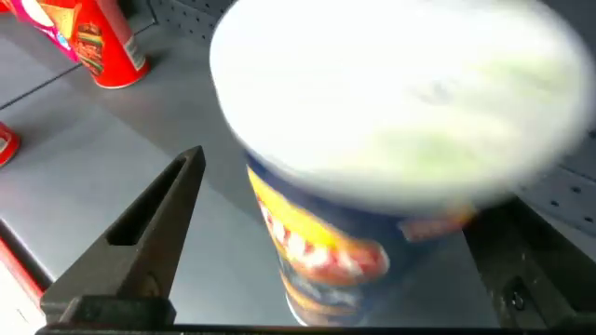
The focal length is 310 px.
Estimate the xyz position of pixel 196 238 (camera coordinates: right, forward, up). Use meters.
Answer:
(-0.088, 0.259, -0.060)

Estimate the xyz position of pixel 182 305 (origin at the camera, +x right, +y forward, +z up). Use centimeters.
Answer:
(-8.8, 22.7, -10.2)

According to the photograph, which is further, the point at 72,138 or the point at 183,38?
the point at 183,38

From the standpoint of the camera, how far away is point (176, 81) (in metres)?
0.378

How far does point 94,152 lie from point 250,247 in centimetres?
19.8

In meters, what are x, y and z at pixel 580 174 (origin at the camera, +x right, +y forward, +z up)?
(0.212, 0.234, -0.005)

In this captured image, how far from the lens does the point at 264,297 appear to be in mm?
232

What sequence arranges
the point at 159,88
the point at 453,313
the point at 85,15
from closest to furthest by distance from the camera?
the point at 453,313 < the point at 85,15 < the point at 159,88

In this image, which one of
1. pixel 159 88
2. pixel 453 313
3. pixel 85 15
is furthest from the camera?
pixel 159 88

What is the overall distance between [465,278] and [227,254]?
188 millimetres

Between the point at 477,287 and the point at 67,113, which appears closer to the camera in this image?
the point at 477,287

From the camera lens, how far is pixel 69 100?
13.97 inches

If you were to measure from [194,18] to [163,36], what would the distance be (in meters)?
0.058

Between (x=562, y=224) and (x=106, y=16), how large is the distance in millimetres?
463

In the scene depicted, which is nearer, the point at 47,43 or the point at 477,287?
the point at 477,287

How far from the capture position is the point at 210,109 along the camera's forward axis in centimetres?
35.2

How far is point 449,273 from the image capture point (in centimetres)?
24.1

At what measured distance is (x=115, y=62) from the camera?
335 mm

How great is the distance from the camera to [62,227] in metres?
0.263

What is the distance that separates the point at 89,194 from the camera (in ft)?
0.929

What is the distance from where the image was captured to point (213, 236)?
261 millimetres

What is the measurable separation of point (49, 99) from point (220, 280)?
0.311 metres

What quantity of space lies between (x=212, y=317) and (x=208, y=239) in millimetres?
62
